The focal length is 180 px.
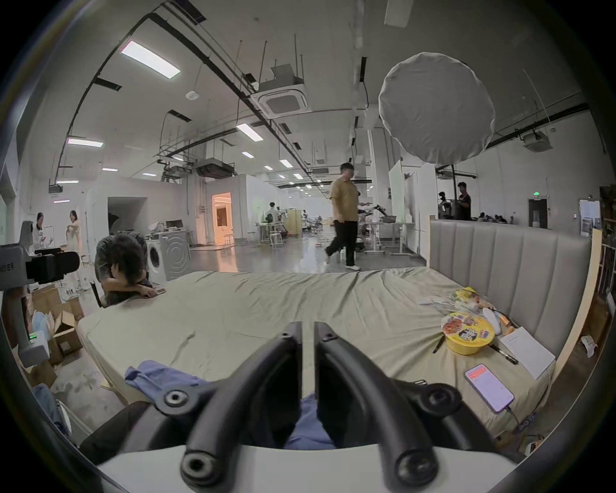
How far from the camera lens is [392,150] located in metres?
5.288

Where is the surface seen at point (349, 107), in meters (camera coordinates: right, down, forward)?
(1.456, -4.961, 5.136)

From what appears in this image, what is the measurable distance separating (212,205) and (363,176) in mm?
6510

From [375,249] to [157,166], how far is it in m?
8.516

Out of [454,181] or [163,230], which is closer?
[454,181]

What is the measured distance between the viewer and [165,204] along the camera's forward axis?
18.841 feet

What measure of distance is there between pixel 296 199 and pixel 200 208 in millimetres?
4232

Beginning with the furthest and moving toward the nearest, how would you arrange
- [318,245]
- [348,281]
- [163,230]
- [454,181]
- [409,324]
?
[318,245] → [163,230] → [454,181] → [348,281] → [409,324]

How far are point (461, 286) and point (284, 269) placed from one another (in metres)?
2.923

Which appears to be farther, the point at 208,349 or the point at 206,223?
the point at 206,223

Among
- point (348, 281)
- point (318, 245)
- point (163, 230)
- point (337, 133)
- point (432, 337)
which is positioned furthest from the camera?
point (337, 133)

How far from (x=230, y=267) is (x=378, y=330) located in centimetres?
364.3

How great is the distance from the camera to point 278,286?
1.047 meters

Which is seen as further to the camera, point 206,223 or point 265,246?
point 206,223

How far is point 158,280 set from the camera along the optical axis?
7.425ft

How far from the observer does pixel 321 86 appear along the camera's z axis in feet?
13.496

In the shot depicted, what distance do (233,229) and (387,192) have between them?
603.4cm

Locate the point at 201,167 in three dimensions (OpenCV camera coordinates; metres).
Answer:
(-4.100, -3.075, 5.835)

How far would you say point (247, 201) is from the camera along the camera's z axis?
6.826 meters

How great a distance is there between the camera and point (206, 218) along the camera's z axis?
7109mm

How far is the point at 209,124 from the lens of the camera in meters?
5.278

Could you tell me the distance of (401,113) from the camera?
925 mm

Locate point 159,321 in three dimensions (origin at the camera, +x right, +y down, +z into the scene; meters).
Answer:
(-0.650, 0.328, 0.578)
